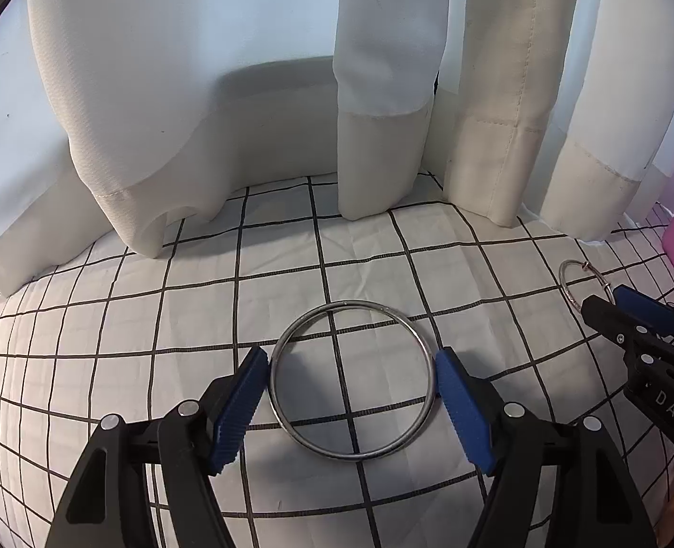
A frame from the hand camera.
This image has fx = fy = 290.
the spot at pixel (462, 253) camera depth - 15.6 cm
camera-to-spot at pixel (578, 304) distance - 13.3 cm
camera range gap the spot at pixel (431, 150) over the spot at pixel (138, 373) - 5.6 cm
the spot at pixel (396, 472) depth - 9.5 cm
